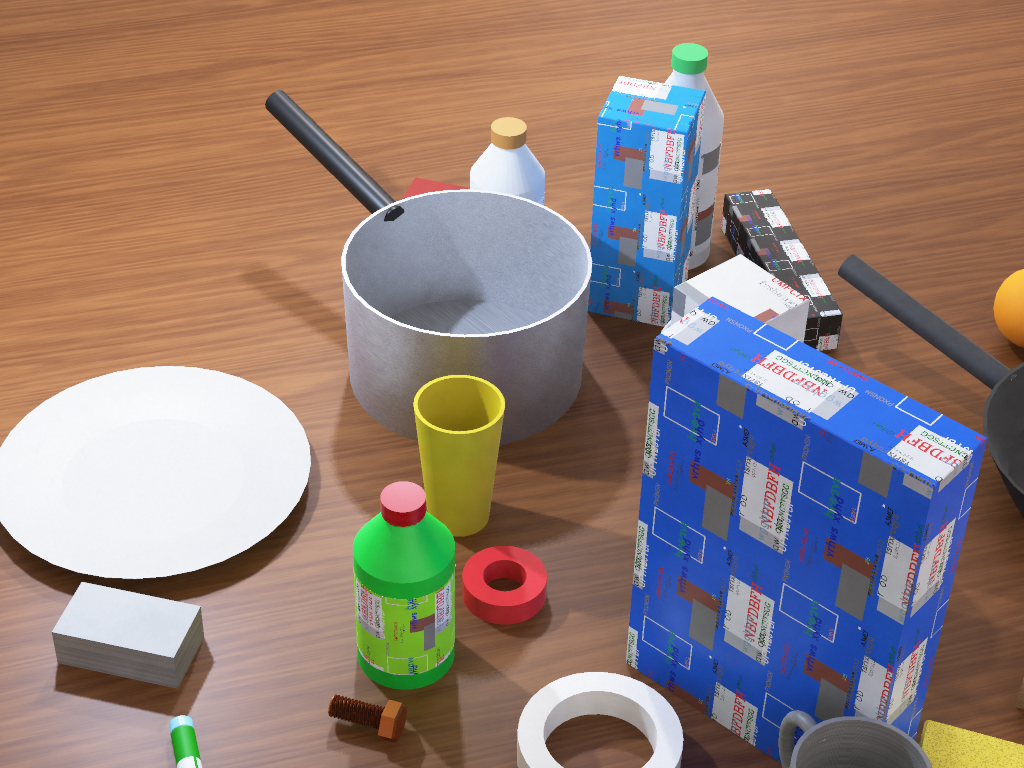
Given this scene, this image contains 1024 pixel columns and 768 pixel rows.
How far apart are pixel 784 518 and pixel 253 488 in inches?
18.80

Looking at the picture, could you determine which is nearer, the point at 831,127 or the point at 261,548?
the point at 261,548

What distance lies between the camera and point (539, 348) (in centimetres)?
148.5

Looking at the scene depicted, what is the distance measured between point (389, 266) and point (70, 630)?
446 millimetres

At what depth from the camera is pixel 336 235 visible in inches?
68.90

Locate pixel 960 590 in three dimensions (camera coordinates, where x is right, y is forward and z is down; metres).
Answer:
(0.332, 1.419, 0.153)

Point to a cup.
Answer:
(459, 453)

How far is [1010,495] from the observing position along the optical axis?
4.915 feet

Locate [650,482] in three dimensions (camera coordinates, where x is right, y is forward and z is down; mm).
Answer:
(90, 1240, 64)

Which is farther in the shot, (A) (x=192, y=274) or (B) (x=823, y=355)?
(A) (x=192, y=274)

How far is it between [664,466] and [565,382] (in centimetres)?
32.6

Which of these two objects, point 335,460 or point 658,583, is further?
point 335,460

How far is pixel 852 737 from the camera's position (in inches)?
47.42

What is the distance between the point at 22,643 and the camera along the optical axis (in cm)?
135.8

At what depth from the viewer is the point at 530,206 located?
159.6cm

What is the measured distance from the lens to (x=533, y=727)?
1.278 meters

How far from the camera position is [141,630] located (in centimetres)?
132.8

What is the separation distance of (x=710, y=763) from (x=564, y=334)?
37.3cm
